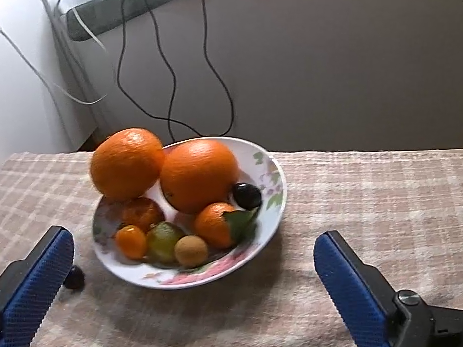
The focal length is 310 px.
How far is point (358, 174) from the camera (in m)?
0.27
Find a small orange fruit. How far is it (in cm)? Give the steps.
Location: (213, 227)
Edge pixels: (212, 246), (216, 203)
Apparent span = sqrt((216 - 212)**2 + (246 - 203)**2) = 43 px
True span ~ 3.4 cm
Depth = focal length * true span / apparent span = 310 * 3.4 / 43 = 24.5 cm
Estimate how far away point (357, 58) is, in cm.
48.9
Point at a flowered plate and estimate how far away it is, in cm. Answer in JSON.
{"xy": [259, 169], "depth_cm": 28.1}
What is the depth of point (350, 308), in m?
0.08
